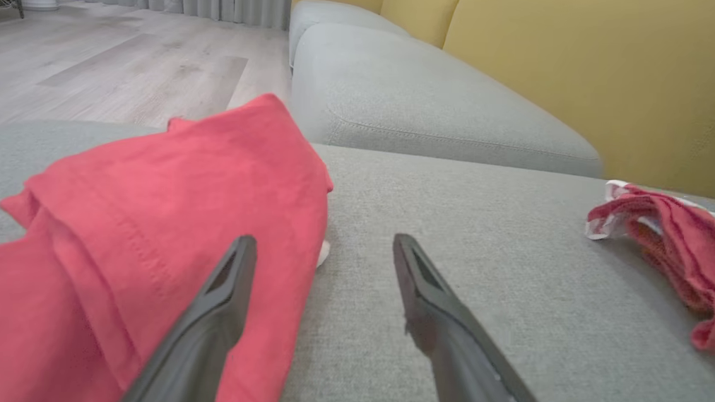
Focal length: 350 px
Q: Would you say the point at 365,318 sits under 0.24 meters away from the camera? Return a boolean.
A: True
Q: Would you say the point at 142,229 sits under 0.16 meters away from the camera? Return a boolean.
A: True
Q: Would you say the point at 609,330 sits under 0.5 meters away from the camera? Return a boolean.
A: True
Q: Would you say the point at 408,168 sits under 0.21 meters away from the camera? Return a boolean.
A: False
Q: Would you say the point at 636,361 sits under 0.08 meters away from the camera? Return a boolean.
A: False
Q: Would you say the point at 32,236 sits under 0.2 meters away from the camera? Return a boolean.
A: True
